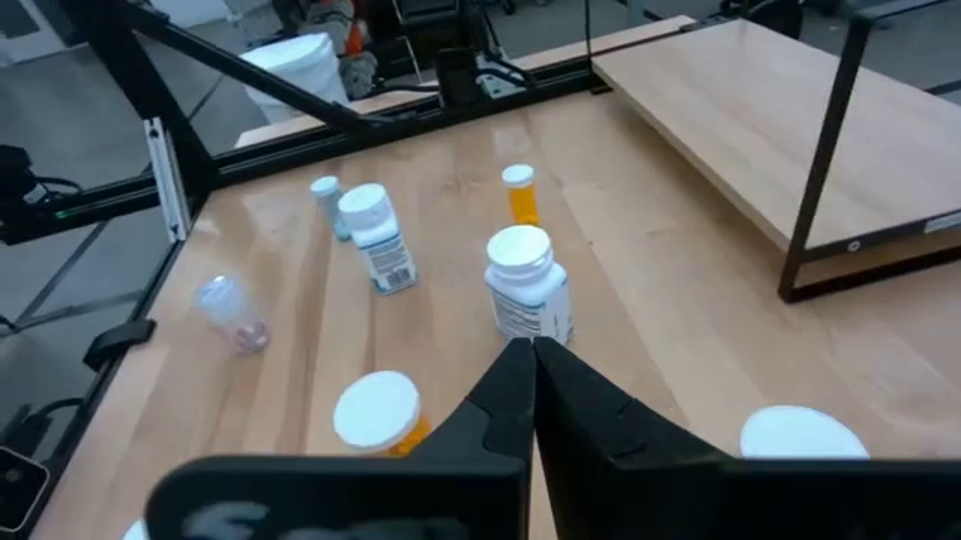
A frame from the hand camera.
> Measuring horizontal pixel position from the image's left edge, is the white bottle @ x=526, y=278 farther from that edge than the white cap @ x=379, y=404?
yes
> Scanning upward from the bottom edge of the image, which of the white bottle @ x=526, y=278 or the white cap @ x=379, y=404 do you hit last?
the white bottle
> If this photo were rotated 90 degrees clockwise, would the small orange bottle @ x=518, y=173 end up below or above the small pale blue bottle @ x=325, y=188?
below
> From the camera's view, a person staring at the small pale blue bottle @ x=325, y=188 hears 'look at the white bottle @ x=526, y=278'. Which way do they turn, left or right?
right
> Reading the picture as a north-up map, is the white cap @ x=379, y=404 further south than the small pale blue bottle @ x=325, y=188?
yes
